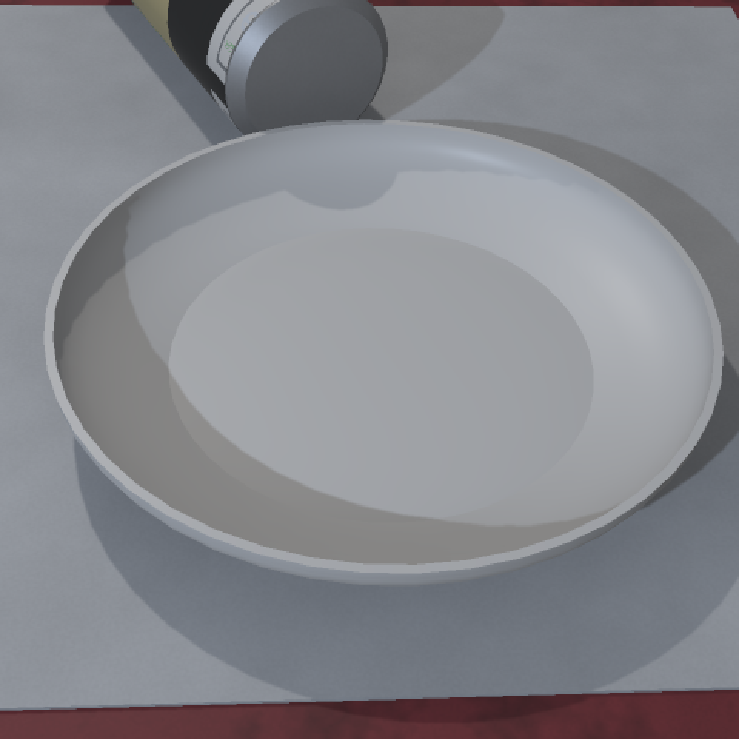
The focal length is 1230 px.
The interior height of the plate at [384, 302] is 1.8 centimetres.
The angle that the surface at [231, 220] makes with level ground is 22 degrees.
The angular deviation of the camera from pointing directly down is 46 degrees.
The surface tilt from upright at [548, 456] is 90 degrees.
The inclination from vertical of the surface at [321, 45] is 0 degrees.
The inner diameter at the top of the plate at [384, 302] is 15.6 centimetres.
